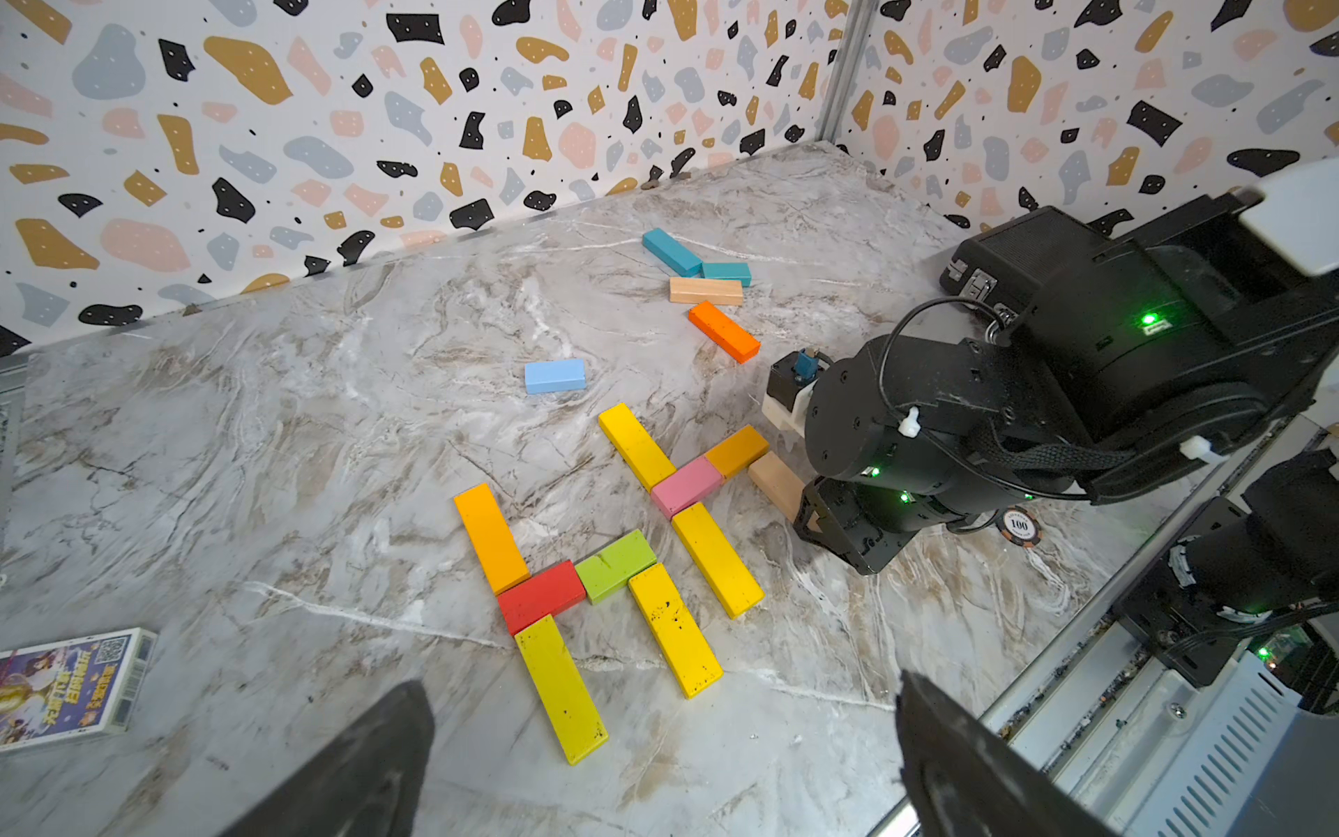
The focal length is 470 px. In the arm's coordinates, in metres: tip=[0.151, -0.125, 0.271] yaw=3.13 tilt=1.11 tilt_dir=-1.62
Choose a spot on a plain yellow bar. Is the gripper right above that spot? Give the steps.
Plain yellow bar: pixel (685, 649)
Spot straight below the gripper: (628, 778)
Error right in the picture ≈ 0.037 m
Error up in the picture ≈ 0.071 m
Picture right, in the arm's axes = (cos(yaw), sin(yaw)) = (cos(3.13), sin(3.13)) = (-1.000, 0.012)
Picture up, in the arm's axes = (-sin(yaw), cos(yaw)) = (-0.012, -1.000)
Move = error right × picture right + error up × picture up = 0.037 × (-1.000, 0.012) + 0.071 × (-0.012, -1.000) = (-0.038, -0.071) m
Target = tip + move = (0.151, -0.125) + (-0.038, -0.071) = (0.113, -0.196) m
Length of the move = √((-0.038)² + (-0.071)²) = 0.081 m
Lined up (within 0.02 m)? 0.081 ≥ 0.02, so no
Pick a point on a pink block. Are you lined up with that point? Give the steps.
Pink block: pixel (694, 480)
Spot straight below the gripper: (628, 778)
Error right in the picture ≈ 0.049 m
Error up in the picture ≈ 0.202 m
Picture right, in the arm's axes = (cos(yaw), sin(yaw)) = (cos(3.13), sin(3.13)) = (-1.000, 0.012)
Picture up, in the arm's axes = (-sin(yaw), cos(yaw)) = (-0.012, -1.000)
Move = error right × picture right + error up × picture up = 0.049 × (-1.000, 0.012) + 0.202 × (-0.012, -1.000) = (-0.051, -0.201) m
Target = tip + move = (0.151, -0.125) + (-0.051, -0.201) = (0.100, -0.326) m
Length of the move = √((-0.051)² + (-0.201)²) = 0.207 m
Lined up (within 0.02 m)? 0.207 ≥ 0.02, so no
